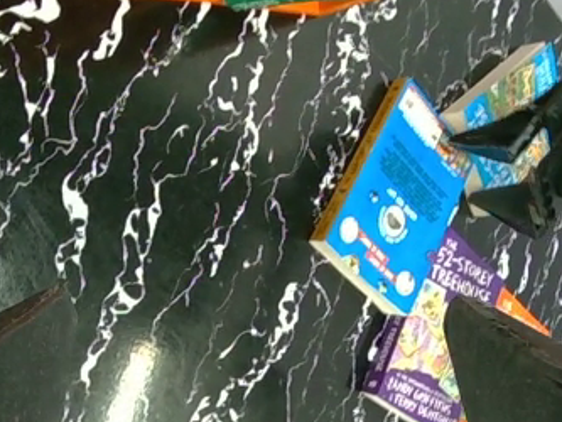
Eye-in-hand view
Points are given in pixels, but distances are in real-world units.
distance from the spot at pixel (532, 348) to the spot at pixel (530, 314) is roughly 0.808 meters
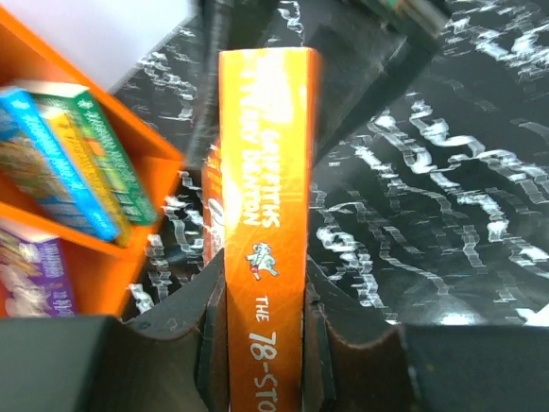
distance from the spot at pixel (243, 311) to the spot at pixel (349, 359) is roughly 0.047 meters
